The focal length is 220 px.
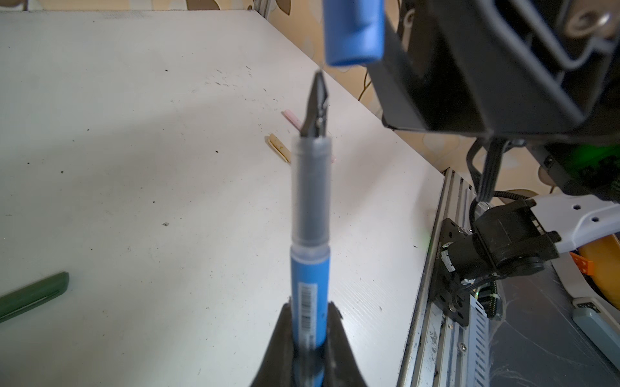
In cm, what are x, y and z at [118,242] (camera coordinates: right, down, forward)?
(-19.5, 4.7, 22.0)

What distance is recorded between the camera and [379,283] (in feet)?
1.053

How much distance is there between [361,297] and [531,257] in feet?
0.742

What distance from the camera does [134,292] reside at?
0.673 feet

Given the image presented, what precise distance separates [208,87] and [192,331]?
0.359 metres

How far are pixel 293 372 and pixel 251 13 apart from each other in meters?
0.779

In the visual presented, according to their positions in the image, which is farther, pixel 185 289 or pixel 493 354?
pixel 493 354

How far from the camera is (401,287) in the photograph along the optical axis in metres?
0.334

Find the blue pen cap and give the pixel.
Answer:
(354, 33)

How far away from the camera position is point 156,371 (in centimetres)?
18.4

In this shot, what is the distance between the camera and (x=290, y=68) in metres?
0.542

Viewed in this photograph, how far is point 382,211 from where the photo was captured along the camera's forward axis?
0.405 m

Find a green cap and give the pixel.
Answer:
(33, 294)

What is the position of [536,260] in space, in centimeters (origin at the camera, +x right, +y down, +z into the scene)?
(29.2, 8.2, 27.8)

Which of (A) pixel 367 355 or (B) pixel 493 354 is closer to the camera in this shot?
(A) pixel 367 355

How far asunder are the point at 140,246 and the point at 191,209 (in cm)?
6.1

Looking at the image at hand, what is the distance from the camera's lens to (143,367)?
18.3cm

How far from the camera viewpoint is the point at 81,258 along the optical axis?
0.202 meters

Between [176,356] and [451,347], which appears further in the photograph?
[451,347]
